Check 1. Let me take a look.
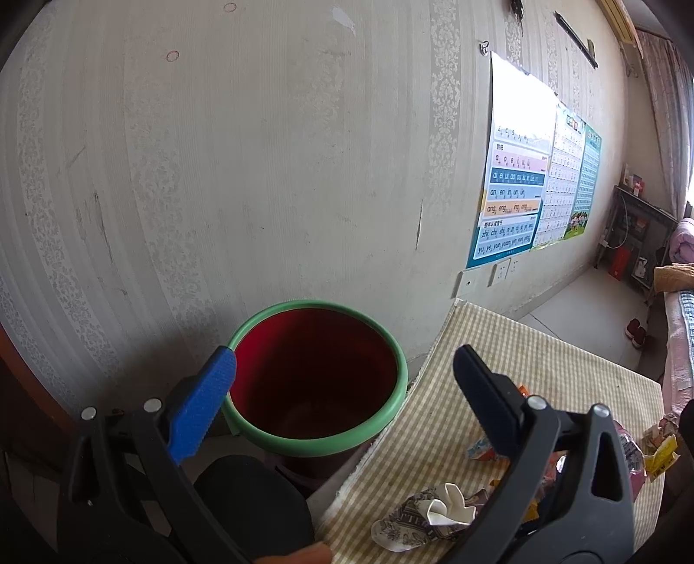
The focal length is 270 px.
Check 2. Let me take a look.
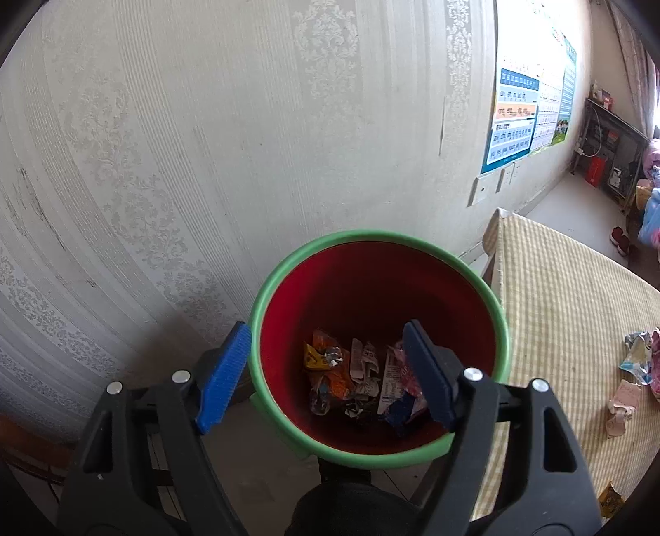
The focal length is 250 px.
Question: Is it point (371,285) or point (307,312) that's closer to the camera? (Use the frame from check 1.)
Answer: Point (307,312).

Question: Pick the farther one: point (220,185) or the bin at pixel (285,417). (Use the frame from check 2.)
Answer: Point (220,185).

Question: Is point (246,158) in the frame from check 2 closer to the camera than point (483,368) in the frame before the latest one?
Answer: No.

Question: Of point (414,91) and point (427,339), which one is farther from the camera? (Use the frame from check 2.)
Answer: Point (414,91).

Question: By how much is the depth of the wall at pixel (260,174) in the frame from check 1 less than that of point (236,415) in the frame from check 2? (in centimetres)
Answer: 22.9 centimeters.

